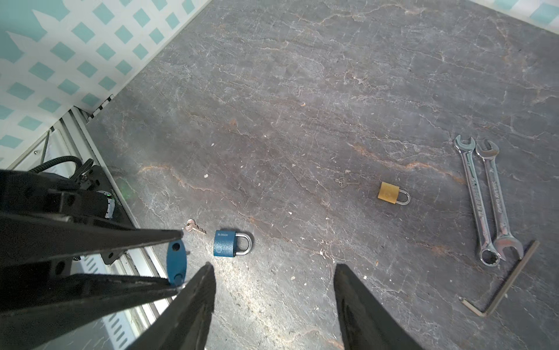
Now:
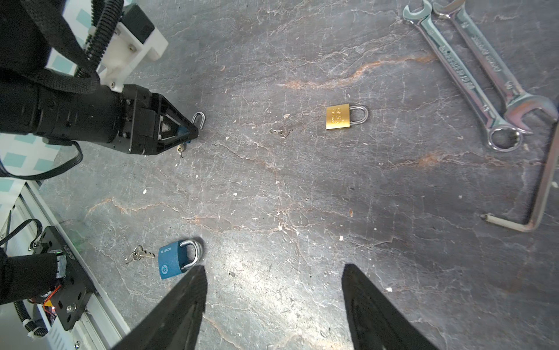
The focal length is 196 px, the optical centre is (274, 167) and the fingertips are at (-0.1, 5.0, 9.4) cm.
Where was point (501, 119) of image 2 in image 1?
[491, 244]
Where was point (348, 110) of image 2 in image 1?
[397, 191]
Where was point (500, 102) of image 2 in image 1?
[494, 231]
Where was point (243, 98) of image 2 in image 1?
[315, 139]
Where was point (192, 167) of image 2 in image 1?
[257, 175]
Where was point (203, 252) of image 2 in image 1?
[252, 247]
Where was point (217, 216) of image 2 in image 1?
[271, 224]
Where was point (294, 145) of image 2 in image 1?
[348, 196]
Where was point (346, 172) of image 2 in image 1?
[381, 233]
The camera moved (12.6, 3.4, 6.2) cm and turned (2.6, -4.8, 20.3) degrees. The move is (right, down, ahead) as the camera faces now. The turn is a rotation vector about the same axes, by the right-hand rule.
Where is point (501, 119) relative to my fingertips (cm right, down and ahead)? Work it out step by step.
In image 1: (491, 244)
Lens distortion: small, but non-square pixels can throw off triangulation
Depth by eye ≈ 15.9 cm
Right of the camera ≈ 18.5 cm
Down from the camera ≈ -3.7 cm
From the fingertips = (right, down, depth) − fingertips = (18.5, -3.7, 15.9) − (-0.1, 5.0, 9.4) = (18.6, -8.7, 6.5) cm
Between the fingers? no
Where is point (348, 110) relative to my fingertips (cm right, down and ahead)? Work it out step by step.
In image 1: (397, 191)
Lens distortion: small
Corrected for the turn = (397, 191) rotated by (-2.6, 4.8, -20.3) degrees = (424, 152)
Shift in x = 424 − 348 = 76 px
Pixels from centre = 424 − 274 = 150 px
Depth = (focal length × move right − pixels from centre × move ahead) ÷ shift = (196 × 12.6 − 150 × 6.2) ÷ 76 = (2469.6 − 930) ÷ 76 = 1539.6 ÷ 76 = 20.3 cm
Right of the camera ≈ 7.6 cm
Down from the camera ≈ -5.6 cm
From the fingertips = (right, down, depth) − fingertips = (7.6, -5.6, 20.3) − (-0.1, 5.0, 9.4) = (7.7, -10.6, 10.9) cm
Between the fingers? no
